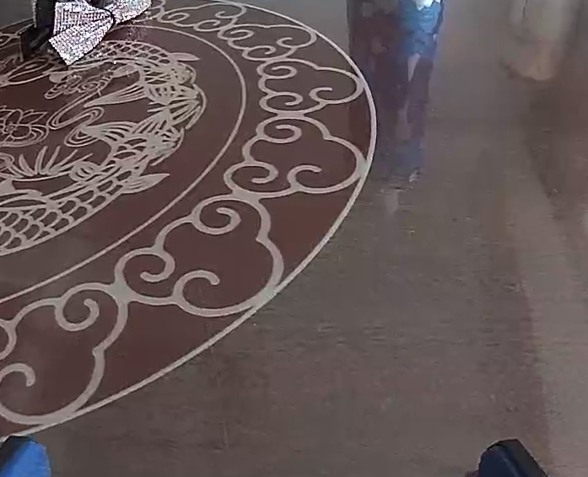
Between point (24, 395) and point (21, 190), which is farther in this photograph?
point (21, 190)

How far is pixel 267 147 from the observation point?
201mm

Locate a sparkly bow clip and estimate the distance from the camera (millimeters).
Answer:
(91, 24), 273 millimeters

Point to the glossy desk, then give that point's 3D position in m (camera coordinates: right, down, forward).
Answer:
(504, 264), at (0.068, 0.007, 0.157)

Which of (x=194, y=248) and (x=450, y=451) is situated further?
(x=194, y=248)

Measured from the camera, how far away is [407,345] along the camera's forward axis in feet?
0.45

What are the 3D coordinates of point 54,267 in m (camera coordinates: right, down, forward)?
(-0.080, 0.009, 0.161)

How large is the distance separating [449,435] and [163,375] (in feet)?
0.25

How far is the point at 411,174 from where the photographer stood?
0.19 m

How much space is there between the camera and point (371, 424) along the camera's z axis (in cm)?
12.2

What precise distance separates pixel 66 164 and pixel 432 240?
14.7cm

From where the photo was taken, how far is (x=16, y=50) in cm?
29.8

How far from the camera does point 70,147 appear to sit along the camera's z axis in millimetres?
208

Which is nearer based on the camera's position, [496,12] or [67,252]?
[67,252]

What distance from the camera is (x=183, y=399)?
128 mm

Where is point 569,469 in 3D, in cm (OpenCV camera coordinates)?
(7.2, 5.7, 11.0)

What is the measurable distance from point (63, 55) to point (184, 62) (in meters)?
0.07

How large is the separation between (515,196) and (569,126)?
0.226ft

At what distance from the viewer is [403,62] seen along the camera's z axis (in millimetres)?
251
